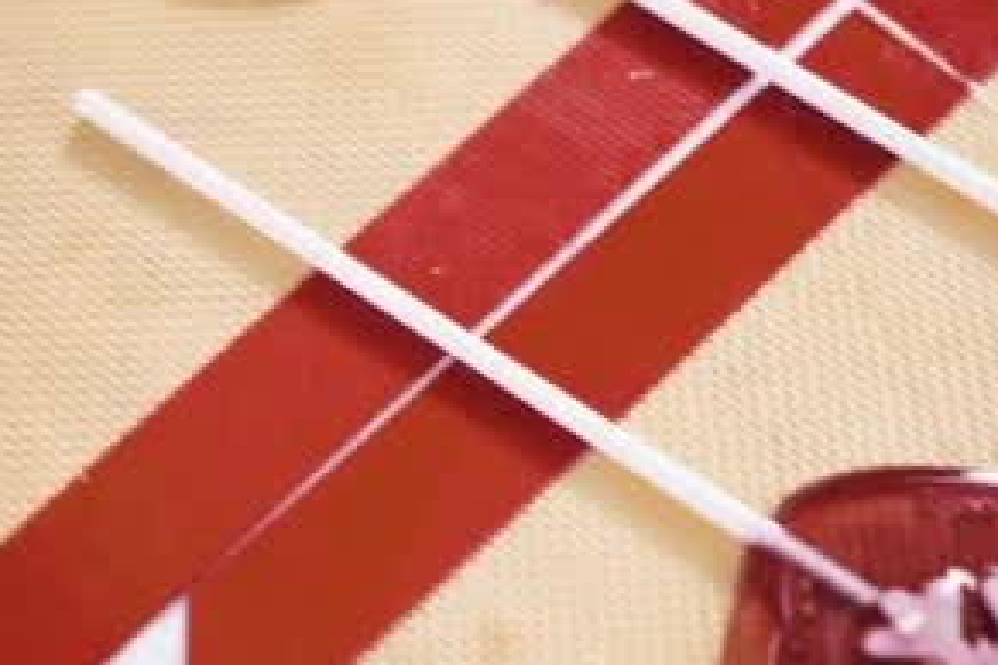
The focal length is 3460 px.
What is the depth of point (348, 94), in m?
0.396
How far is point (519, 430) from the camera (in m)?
0.373
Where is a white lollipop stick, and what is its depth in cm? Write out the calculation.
Pixel: (474, 354)
Endpoints: (77, 101), (879, 601)
Size in the image = √((879 - 77)² + (601 - 101)²) = 945 px
Physical size ≈ 10.2 cm
Depth = focal length × physical size / size in the image = 3460 × 10.2 / 945 = 37.3 cm
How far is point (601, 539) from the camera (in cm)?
36.6
